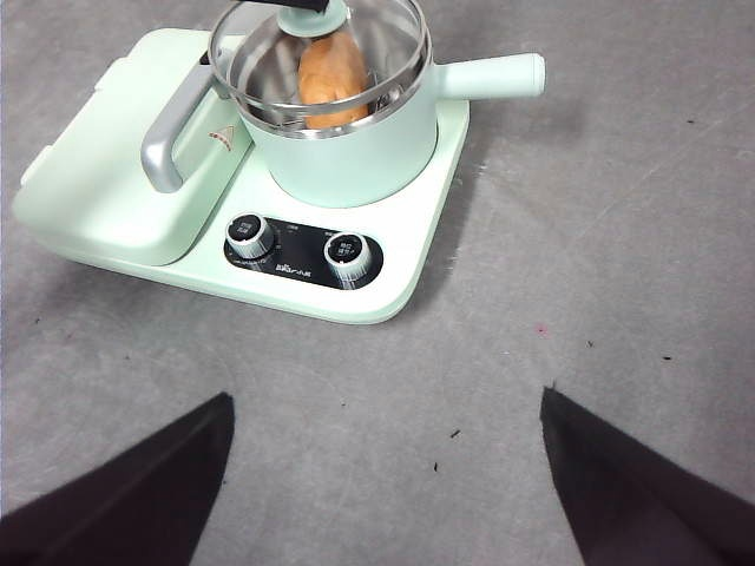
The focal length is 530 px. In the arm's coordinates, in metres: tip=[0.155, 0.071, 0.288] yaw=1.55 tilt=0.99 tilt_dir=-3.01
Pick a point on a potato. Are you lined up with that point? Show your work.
Potato: pixel (332, 73)
Spot straight below the gripper: (474, 561)
Error right in the image ≈ -0.067 m
Error up in the image ≈ 0.298 m
Image right, in the arm's axes = (cos(yaw), sin(yaw)) = (cos(1.55), sin(1.55)) = (0.021, 1.000)
Image up, in the arm's axes = (-sin(yaw), cos(yaw)) = (-1.000, 0.021)
Move = error right · image right + error up · image up = -0.067 · (0.021, 1.000) + 0.298 · (-1.000, 0.021) = (-0.299, -0.061) m
Target = tip + move = (0.155, 0.071) + (-0.299, -0.061) = (-0.144, 0.010) m
Length of the move = √((-0.299)² + (-0.061)²) = 0.305 m
Lined up (within 0.02 m)? 0.305 ≥ 0.02, so no
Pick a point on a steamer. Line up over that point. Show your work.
Steamer: pixel (348, 155)
Spot straight below the gripper: (474, 561)
Error right in the image ≈ -0.061 m
Error up in the image ≈ 0.249 m
Image right, in the arm's axes = (cos(yaw), sin(yaw)) = (cos(1.55), sin(1.55)) = (0.021, 1.000)
Image up, in the arm's axes = (-sin(yaw), cos(yaw)) = (-1.000, 0.021)
Move = error right · image right + error up · image up = -0.061 · (0.021, 1.000) + 0.249 · (-1.000, 0.021) = (-0.250, -0.056) m
Target = tip + move = (0.155, 0.071) + (-0.250, -0.056) = (-0.095, 0.015) m
Length of the move = √((-0.250)² + (-0.056)²) = 0.256 m
Already lined up (within 0.02 m)? 0.256 ≥ 0.02, so no
